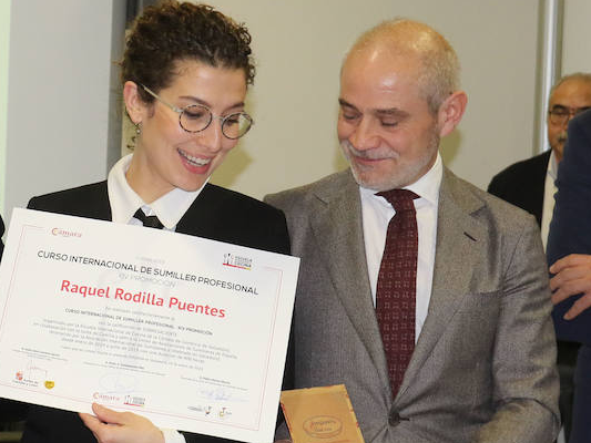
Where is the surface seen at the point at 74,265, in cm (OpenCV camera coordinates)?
(-41, 8, 227)

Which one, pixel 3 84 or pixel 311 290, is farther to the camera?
pixel 3 84

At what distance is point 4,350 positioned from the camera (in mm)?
2232

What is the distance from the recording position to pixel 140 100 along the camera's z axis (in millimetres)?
2362

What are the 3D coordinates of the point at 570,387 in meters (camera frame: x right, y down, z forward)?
(1.17, 0.72, 5.54)

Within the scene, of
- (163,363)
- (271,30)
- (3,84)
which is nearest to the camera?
(163,363)

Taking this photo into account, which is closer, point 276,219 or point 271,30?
point 276,219

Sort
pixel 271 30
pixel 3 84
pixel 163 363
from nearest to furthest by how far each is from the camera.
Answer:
pixel 163 363 → pixel 3 84 → pixel 271 30

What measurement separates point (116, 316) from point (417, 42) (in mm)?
852

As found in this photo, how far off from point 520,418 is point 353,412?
38 cm

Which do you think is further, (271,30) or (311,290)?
(271,30)

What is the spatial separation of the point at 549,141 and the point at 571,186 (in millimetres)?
3479

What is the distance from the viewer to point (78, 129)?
16.2 ft

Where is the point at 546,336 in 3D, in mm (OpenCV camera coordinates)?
(511, 238, 2649)

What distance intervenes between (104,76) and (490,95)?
266 cm

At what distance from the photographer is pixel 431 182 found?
2651 millimetres

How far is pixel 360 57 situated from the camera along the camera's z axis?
2.60 meters

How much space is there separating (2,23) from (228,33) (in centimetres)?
275

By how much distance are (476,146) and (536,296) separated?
170 inches

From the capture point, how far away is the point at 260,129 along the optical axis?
6585mm

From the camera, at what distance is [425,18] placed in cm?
684

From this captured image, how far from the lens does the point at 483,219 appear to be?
2654 millimetres

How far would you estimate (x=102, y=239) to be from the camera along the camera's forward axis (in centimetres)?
228
